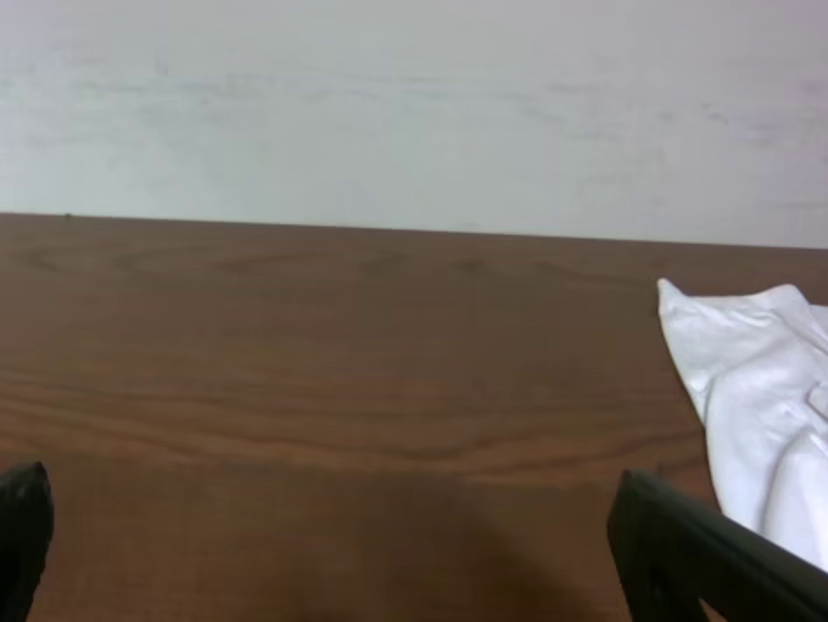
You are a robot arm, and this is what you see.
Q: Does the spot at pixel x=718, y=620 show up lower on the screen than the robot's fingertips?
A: yes
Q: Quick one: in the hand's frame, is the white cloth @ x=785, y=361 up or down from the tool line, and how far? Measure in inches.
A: down by 5.0
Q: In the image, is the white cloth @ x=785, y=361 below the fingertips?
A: no
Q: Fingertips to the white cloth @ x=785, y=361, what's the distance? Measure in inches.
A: 17.1
